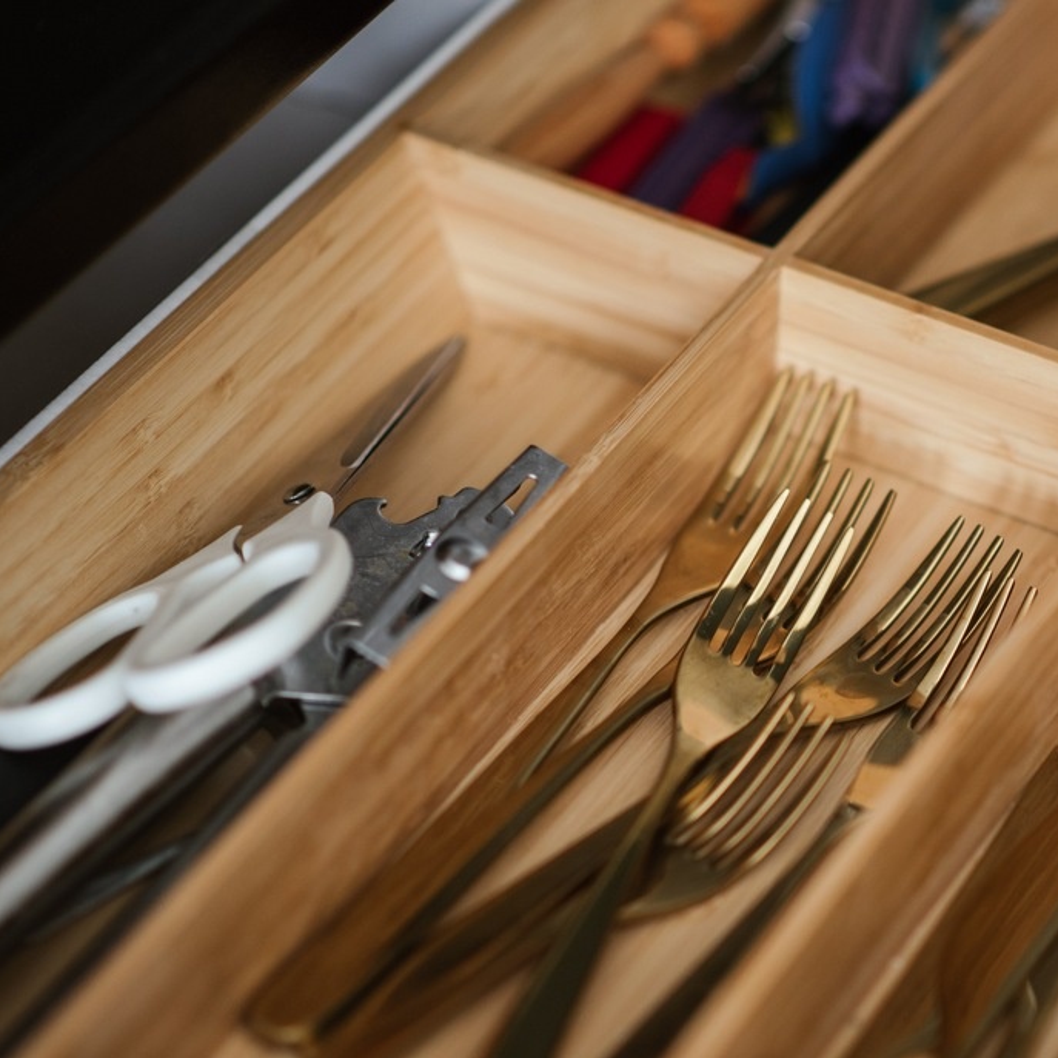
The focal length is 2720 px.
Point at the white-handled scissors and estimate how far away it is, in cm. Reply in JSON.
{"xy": [207, 604], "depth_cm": 61.5}
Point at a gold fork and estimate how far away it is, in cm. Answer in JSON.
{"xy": [695, 732], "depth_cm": 65.1}
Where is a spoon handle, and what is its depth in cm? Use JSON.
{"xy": [1054, 251], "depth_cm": 80.7}
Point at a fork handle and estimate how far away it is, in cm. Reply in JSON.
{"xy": [541, 1018], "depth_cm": 59.5}
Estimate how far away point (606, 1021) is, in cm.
61.1
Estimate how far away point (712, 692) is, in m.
0.661
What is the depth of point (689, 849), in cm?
63.5
